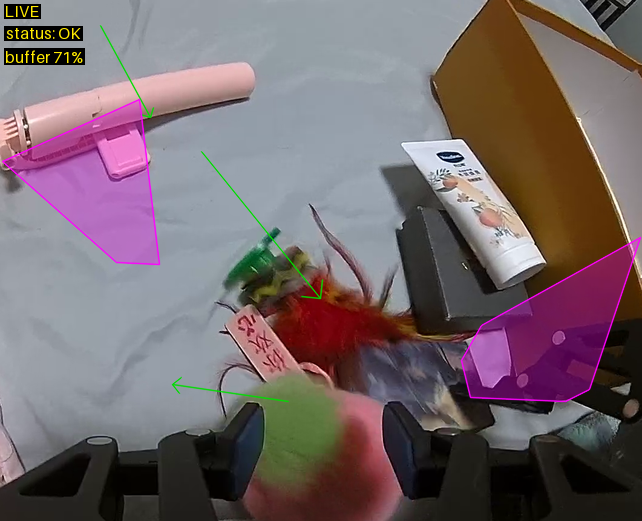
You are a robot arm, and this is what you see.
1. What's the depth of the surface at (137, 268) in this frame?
242mm.
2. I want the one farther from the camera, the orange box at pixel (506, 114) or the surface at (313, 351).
The orange box at pixel (506, 114).
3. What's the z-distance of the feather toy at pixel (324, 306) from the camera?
260mm.
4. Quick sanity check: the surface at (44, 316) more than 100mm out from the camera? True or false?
True.
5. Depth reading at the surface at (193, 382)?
228mm.
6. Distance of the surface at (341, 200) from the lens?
304mm.
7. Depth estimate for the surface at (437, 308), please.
257mm.
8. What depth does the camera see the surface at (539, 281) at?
275mm.
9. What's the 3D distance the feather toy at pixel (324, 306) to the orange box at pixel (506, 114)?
192mm.
